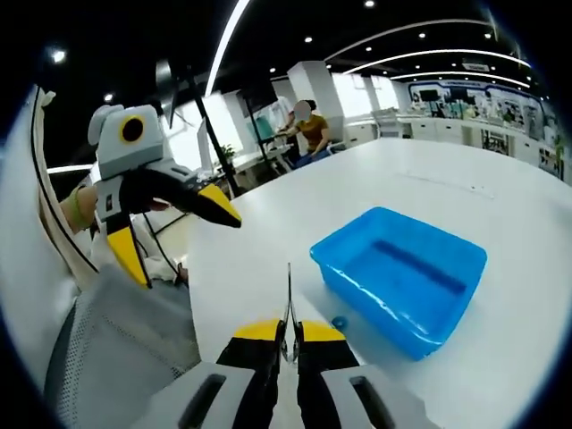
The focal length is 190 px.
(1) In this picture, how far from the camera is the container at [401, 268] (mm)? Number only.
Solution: 199
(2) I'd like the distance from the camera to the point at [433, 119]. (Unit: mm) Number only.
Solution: 1642
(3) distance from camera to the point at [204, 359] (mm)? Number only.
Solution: 170
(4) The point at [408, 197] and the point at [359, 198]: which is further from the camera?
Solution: point at [359, 198]
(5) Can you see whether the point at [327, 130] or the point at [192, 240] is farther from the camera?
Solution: point at [327, 130]
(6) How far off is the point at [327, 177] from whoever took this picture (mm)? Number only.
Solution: 581
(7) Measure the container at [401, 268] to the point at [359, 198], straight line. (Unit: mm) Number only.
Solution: 224
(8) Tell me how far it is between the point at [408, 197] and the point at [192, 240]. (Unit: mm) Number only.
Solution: 560
